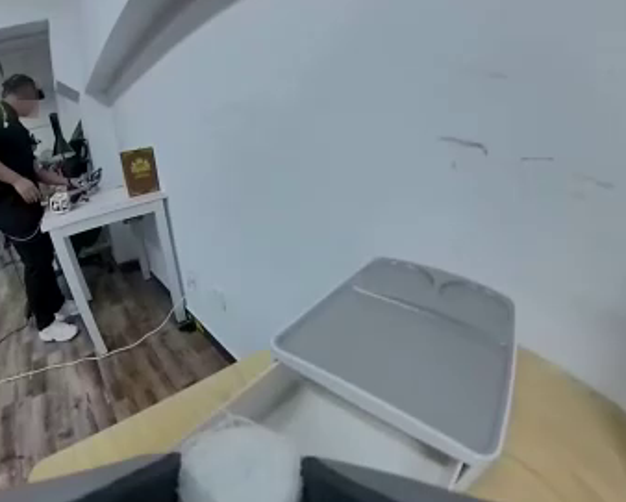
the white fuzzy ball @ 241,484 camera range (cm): 6.7
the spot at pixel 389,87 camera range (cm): 47.5
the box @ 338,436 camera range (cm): 22.8
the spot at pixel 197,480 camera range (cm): 6.5
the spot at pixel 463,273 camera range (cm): 45.9
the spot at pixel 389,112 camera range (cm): 48.7
